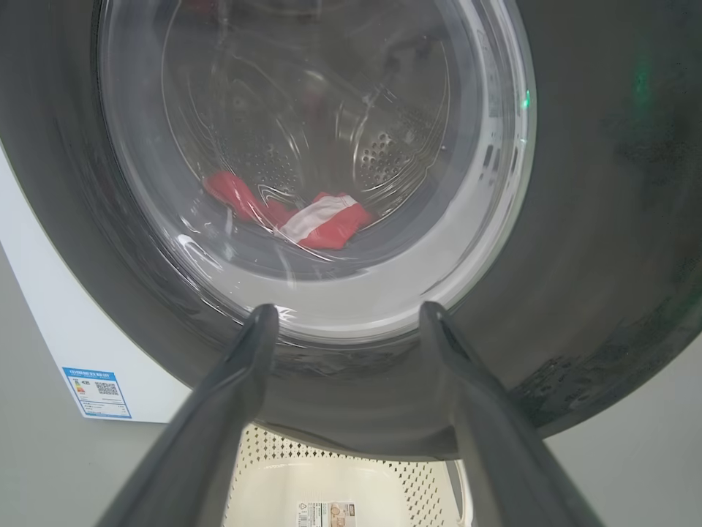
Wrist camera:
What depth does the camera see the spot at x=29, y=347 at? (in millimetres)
About 541 mm.
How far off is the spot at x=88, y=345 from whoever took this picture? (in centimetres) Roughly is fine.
Approximately 41 cm.
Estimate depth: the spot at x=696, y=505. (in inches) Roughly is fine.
Estimated at 23 in.
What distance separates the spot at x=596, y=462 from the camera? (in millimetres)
Looks like 626 mm.
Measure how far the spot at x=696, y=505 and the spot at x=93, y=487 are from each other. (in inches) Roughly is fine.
roughly 39 in
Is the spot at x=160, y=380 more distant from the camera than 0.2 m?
Yes.
